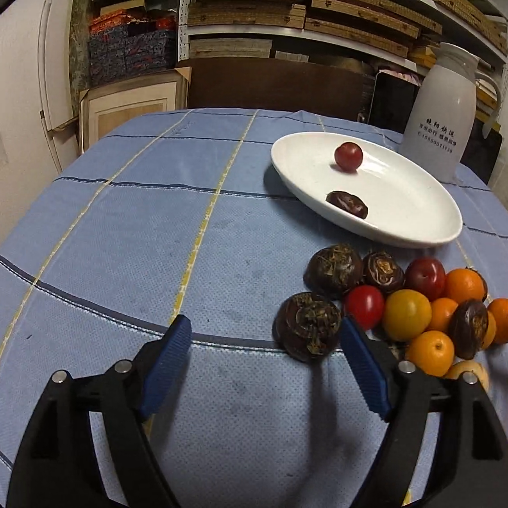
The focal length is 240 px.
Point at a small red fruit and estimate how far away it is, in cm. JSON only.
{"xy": [364, 302], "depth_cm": 14.3}
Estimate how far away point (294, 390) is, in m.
0.13
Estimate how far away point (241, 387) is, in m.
0.13
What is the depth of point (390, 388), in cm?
6.4
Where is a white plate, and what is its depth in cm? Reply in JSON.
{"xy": [412, 210], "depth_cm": 26.5}
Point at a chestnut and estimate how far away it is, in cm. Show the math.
Location: (308, 320)
Edges: (293, 357), (323, 297)
Apparent size = √((323 − 293)² + (357 − 297)²) = 67 px
Physical size ≈ 4.1 cm
Distance from the camera = focal length × physical size ÷ apparent size = 240 × 4.1 ÷ 67 = 14.7 cm
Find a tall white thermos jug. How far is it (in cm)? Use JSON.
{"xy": [440, 122], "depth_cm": 30.3}
